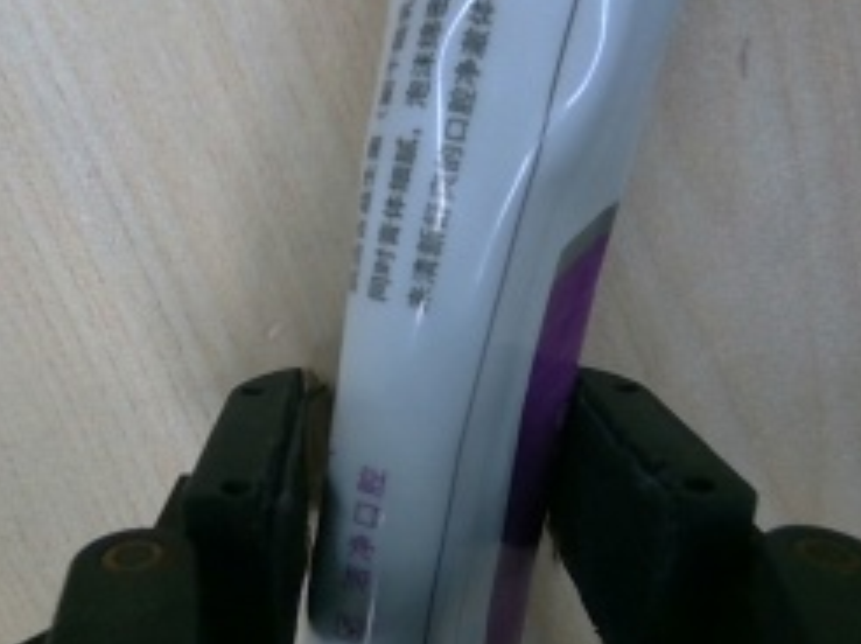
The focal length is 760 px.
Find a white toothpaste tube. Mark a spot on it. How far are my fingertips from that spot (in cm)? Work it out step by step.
Where the fingertips would meet: at (435, 426), depth ≈ 11.4 cm
White toothpaste tube: at (526, 33), depth ≈ 6.5 cm
Ahead = object depth - fingertip depth = 6.5 - 11.4 = -4.9 cm
Right of the fingertips ≈ 0.4 cm
Down from the fingertips ≈ -3.7 cm
Straight-line distance = √(ahead² + right² + down²) = √((-4.9)² + 0.4² + (-3.7)²) = 6.2 cm
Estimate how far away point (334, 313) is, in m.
0.10
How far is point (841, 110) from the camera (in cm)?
9.7
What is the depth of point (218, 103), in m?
0.10
